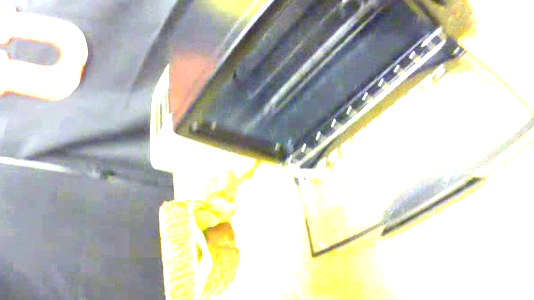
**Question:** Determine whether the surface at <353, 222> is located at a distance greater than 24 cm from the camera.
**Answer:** yes

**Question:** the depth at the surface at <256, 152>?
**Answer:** 37.1 cm

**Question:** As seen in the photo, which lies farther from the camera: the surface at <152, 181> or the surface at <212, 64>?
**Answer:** the surface at <152, 181>

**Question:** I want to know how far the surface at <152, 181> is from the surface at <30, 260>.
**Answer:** 49.0 cm

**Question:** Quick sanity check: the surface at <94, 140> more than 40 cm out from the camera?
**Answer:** yes

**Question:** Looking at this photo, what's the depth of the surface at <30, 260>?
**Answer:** 56.4 cm

